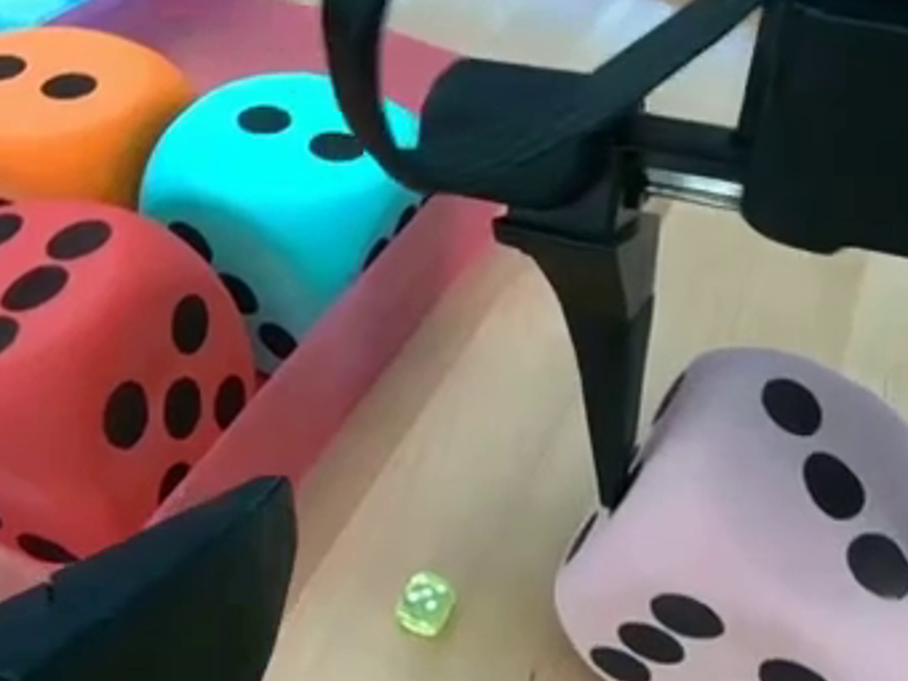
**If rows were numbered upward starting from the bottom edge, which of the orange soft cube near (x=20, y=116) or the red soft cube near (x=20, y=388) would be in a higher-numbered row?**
the orange soft cube

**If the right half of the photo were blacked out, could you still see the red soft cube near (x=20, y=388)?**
yes

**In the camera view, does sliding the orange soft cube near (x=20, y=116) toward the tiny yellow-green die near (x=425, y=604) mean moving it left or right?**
right

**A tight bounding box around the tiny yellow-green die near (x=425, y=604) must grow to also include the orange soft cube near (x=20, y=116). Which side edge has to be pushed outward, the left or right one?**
left

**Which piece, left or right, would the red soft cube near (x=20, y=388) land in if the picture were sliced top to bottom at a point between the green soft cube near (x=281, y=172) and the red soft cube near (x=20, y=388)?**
left

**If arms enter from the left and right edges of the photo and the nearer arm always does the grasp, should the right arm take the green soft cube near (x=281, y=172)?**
no

